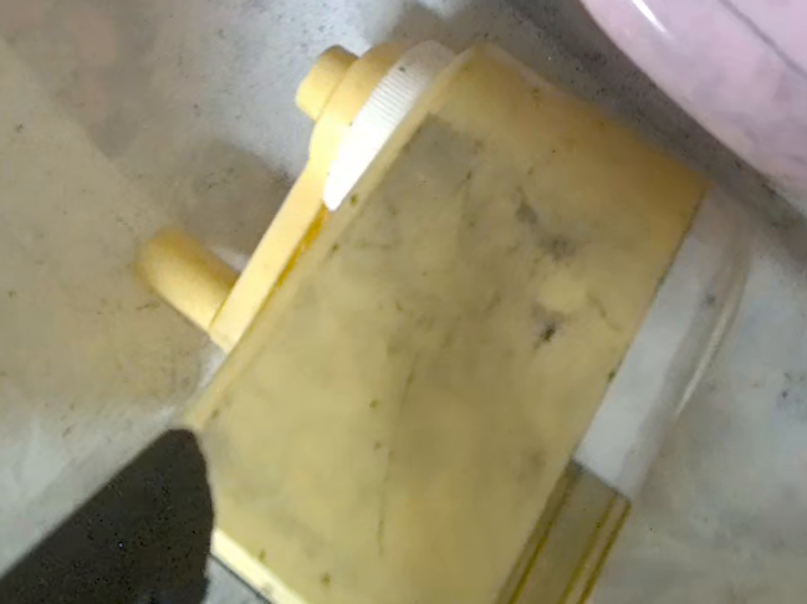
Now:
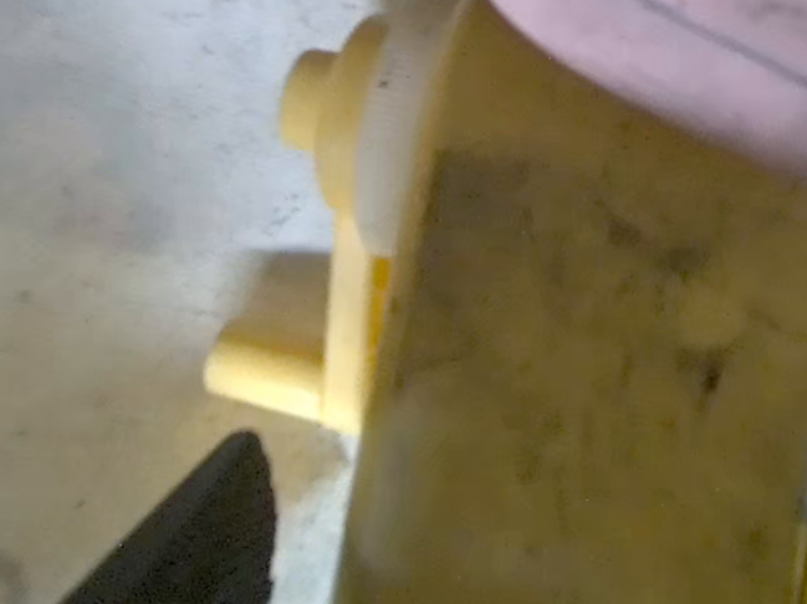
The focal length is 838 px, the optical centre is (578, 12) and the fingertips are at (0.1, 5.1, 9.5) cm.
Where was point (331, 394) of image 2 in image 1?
[231, 306]
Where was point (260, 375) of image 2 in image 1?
[176, 278]
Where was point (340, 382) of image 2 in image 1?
[246, 295]
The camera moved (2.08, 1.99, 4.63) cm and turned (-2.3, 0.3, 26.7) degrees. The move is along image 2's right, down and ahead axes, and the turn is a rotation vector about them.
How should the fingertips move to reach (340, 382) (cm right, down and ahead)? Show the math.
Same point in image 1: (246, 295)
Lens distortion: small, but non-square pixels can throw off triangulation
Estimated depth: about 12.0 cm
Right of the camera: about -3.4 cm
Down from the camera: about 5.0 cm
Offset = (right, down, depth) - fingertips = (-3.4, 5.0, 12.0) - (0.1, 5.1, 9.5) = (-3.5, -0.1, 2.5) cm
Between the fingers? no
